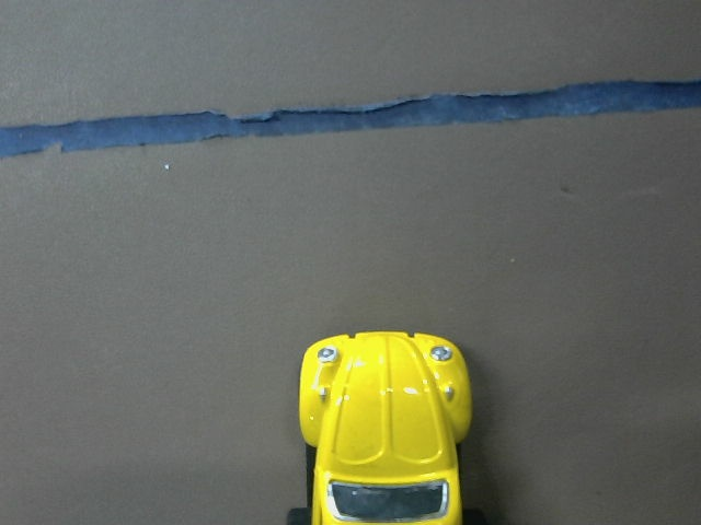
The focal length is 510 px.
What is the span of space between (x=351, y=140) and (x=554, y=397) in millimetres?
100

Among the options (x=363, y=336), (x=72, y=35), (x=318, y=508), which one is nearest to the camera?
(x=318, y=508)

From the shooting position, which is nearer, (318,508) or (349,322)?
(318,508)

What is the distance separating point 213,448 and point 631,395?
0.13m

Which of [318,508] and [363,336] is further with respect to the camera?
[363,336]

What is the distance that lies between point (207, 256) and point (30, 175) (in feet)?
0.21

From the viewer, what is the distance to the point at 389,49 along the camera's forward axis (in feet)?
0.51

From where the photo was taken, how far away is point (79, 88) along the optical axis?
0.531 feet

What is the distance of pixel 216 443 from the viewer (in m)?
0.16

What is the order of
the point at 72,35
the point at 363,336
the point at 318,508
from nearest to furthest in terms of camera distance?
the point at 318,508
the point at 363,336
the point at 72,35

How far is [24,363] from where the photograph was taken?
0.16m

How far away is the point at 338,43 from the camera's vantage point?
0.16m

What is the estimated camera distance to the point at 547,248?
154mm

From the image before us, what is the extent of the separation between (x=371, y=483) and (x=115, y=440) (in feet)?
0.30

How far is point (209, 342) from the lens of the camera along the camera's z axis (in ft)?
0.52

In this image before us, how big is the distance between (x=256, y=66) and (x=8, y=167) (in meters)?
0.09

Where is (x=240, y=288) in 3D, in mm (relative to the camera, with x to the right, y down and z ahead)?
(-35, 7, 159)

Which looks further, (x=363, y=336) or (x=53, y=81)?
(x=53, y=81)

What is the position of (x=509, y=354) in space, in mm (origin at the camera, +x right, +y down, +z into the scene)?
(48, 27, 155)

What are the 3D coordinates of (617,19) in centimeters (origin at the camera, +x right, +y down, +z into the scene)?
(8.0, -7.4, 15.2)

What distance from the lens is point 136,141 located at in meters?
0.16

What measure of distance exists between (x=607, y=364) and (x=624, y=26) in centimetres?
10.2

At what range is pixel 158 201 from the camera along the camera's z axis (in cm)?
16.1
